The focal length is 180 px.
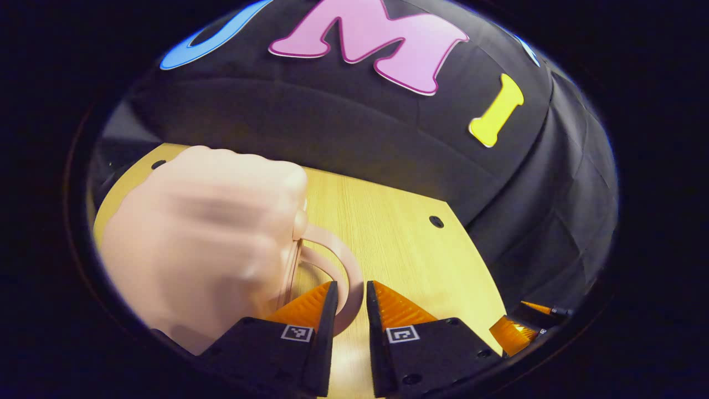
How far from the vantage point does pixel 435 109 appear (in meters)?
0.335

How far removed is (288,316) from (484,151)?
0.624 meters

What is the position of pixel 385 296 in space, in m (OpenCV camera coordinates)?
(0.023, 0.076, 0.109)

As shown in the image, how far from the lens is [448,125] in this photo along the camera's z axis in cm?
36.5

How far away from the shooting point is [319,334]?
0.063 m

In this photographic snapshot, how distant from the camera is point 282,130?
34.8 centimetres

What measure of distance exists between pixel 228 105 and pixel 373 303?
461 millimetres

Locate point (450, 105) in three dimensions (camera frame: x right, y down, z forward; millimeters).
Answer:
(235, -267, 322)

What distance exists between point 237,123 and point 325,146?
227 mm

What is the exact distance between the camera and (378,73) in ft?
0.867

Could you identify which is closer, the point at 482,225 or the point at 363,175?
the point at 363,175

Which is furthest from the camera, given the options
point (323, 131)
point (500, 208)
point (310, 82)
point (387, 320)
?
point (500, 208)

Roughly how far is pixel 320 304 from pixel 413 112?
0.428m

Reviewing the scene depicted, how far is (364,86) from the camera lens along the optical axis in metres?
0.286

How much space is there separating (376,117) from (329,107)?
108mm

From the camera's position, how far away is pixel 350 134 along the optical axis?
0.380 metres

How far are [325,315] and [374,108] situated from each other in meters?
0.398

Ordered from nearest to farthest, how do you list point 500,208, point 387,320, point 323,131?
point 387,320 < point 323,131 < point 500,208

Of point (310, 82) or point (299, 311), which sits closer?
point (299, 311)

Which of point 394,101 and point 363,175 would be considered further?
point 363,175

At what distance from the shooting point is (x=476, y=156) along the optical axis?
438 millimetres

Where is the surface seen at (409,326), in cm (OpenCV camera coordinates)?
(2.8, 7.0, 6.5)

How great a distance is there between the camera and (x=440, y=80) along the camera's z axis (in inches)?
10.73
